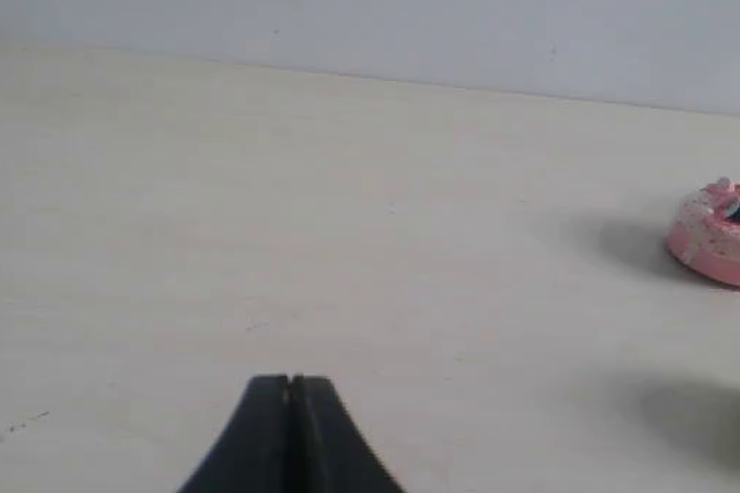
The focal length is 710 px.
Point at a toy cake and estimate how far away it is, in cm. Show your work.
Position in the image: (713, 233)
Endpoints: (709, 184), (709, 279)
Span in the image = 279 - 184 = 95 px
Real span ≈ 5.6 cm
Depth = focal length · real span / span in the image = 710 · 5.6 / 95 = 41.9 cm
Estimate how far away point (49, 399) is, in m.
0.298
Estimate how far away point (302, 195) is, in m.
0.452
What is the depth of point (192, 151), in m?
0.488
